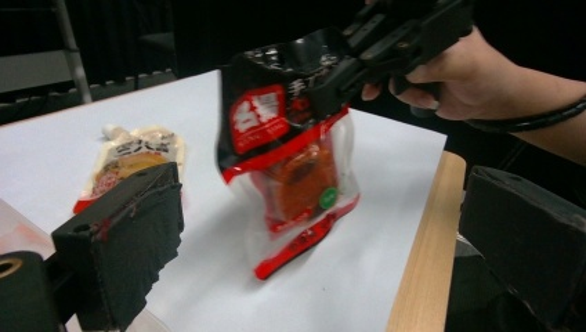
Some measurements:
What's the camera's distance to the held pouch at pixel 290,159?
20.2 cm.
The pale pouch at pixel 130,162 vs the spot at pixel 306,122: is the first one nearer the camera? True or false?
False.
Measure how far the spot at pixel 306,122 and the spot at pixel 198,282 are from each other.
14.6 cm.
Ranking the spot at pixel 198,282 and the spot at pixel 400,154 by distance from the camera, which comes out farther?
The spot at pixel 400,154.
